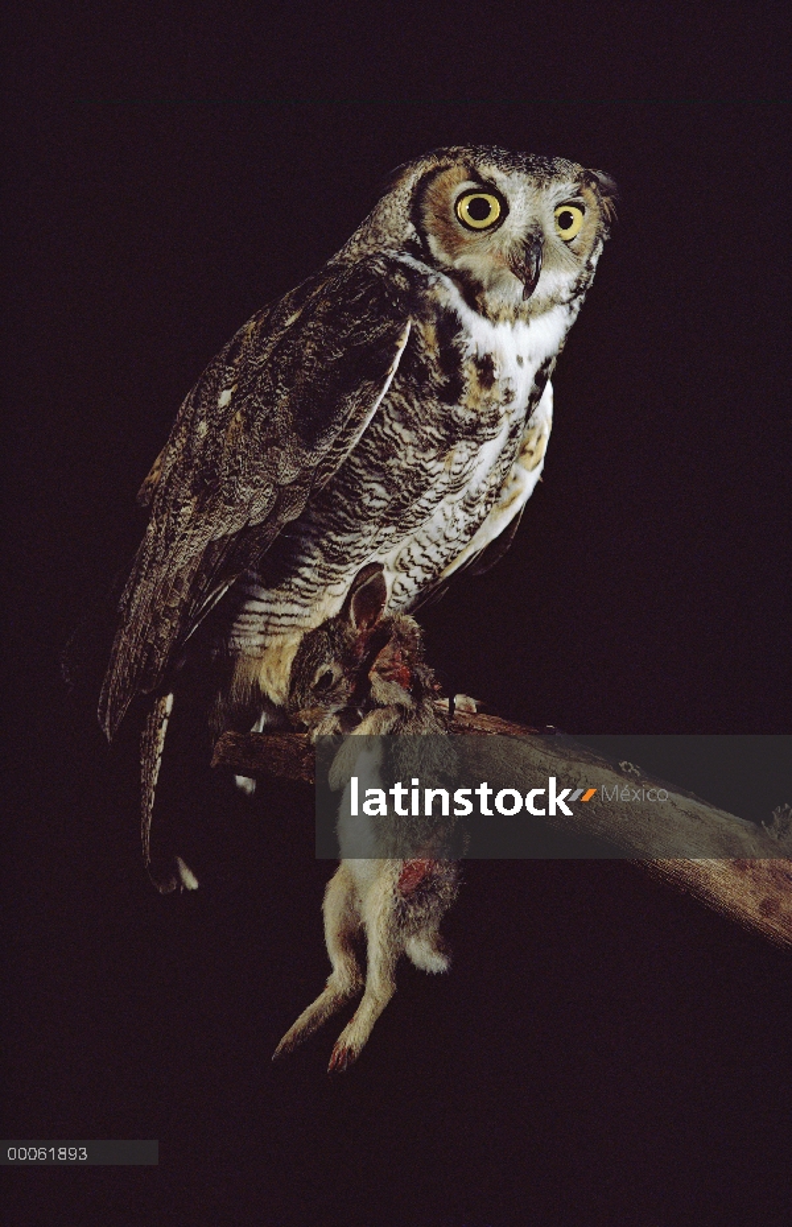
Quick check: how far is the rabbit at (372, 888) from the owl at (358, 432) in mm? Return JSON.
=> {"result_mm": 253}
